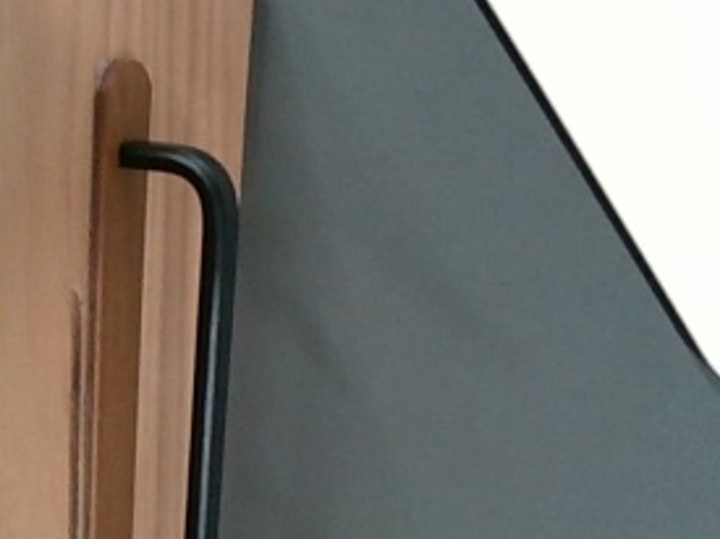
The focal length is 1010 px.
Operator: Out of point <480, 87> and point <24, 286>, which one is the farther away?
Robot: point <480, 87>
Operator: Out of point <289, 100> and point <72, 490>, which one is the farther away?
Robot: point <289, 100>
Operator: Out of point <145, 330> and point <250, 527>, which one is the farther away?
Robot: point <250, 527>
